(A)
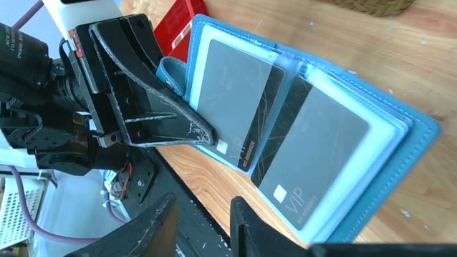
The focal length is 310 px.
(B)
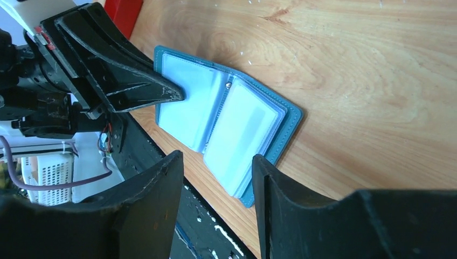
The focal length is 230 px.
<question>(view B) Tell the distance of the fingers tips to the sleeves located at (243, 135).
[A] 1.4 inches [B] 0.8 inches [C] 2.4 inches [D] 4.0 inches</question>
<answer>C</answer>
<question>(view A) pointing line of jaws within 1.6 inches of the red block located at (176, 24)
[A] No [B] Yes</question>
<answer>A</answer>
